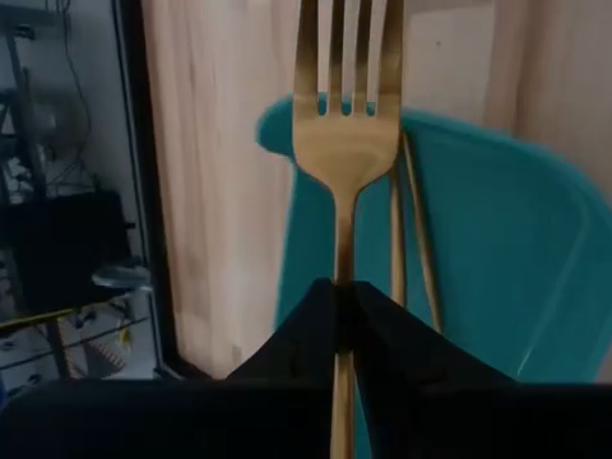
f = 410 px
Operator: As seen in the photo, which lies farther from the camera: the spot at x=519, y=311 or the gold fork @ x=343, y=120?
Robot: the spot at x=519, y=311
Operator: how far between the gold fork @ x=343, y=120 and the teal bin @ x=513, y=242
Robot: 5.2in
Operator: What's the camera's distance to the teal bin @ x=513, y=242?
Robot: 7.6in
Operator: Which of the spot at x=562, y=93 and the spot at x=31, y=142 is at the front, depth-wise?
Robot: the spot at x=562, y=93
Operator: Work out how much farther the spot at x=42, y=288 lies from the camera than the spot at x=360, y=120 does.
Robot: 75.9in
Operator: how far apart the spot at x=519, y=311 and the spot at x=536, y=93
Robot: 4.0in
